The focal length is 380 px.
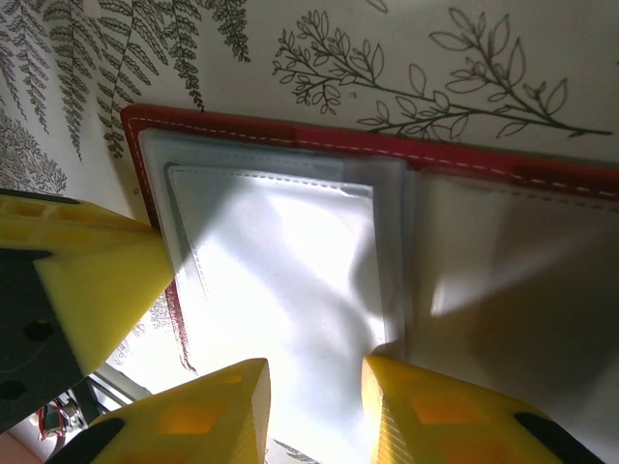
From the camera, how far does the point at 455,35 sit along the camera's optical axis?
60 mm

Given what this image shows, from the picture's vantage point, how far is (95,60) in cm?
10.6

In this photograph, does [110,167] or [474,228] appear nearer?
[474,228]

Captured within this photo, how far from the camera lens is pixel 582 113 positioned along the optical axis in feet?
0.18

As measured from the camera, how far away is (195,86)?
0.301ft

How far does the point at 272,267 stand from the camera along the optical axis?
0.10 metres

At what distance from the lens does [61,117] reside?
12.8cm

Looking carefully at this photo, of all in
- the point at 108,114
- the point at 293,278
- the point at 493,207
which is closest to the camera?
the point at 493,207

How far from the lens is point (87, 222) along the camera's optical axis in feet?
0.36

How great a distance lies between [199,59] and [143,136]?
0.03m

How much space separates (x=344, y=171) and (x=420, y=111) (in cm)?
1.7

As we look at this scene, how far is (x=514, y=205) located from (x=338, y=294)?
0.04m

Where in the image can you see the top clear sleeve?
(280, 261)

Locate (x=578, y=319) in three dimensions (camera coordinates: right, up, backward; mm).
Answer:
(50, -16, -70)

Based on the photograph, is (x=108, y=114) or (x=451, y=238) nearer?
(x=451, y=238)

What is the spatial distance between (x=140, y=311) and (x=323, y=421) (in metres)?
0.07

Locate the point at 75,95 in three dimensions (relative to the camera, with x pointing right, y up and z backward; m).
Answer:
(-0.075, 0.043, -0.118)

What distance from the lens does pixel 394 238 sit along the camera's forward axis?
0.07 metres
